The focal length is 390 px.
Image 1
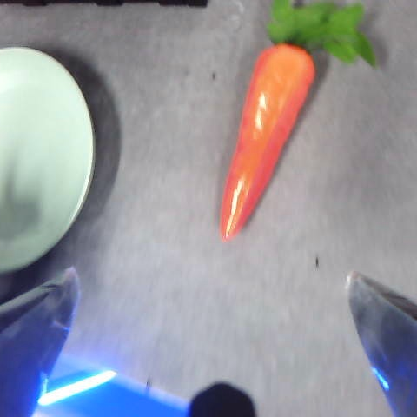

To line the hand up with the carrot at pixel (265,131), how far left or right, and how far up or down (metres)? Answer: 0.035 m to the right, 0.023 m up
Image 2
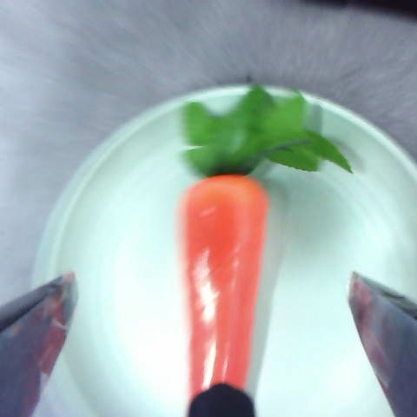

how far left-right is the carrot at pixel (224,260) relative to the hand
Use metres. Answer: 0.004 m to the right
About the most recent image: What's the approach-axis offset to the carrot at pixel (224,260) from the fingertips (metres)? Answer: roughly 0.038 m
